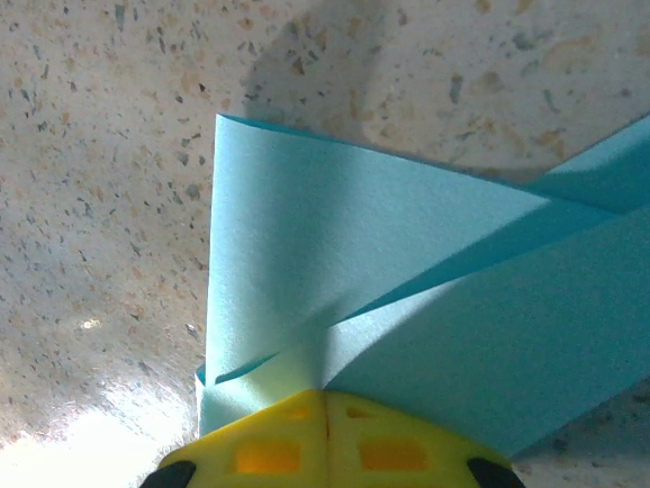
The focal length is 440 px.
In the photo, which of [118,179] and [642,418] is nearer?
[642,418]

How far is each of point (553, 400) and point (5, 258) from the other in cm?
15.4

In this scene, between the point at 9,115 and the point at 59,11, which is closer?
the point at 59,11

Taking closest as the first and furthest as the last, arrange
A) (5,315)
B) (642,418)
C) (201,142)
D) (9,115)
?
(642,418)
(201,142)
(9,115)
(5,315)

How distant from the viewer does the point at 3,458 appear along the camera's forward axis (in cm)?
20.0

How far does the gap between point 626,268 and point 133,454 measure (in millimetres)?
146

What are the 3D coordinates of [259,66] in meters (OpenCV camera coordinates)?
(-0.011, -0.030, 0.074)

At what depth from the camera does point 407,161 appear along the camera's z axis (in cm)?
6.6

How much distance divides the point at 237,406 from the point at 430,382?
0.155 feet

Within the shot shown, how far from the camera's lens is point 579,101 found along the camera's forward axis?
0.055 meters

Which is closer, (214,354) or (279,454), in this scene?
(279,454)

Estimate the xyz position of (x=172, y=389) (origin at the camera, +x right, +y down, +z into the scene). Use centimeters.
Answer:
(-4.1, 3.9, 11.7)

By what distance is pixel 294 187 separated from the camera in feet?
0.250

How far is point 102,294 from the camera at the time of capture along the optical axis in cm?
11.8

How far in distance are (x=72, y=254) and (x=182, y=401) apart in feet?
0.163

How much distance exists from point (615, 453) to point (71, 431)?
6.58 inches

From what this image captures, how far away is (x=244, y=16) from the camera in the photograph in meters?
0.072

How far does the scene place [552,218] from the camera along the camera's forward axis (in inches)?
2.30

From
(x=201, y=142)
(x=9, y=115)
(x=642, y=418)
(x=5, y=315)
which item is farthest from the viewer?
(x=5, y=315)

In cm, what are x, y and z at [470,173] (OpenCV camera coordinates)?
(2.1, -1.0, 6.4)

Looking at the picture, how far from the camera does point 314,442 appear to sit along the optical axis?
68 millimetres

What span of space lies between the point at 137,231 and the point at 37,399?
0.106 m

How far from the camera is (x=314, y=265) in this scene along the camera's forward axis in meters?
0.079
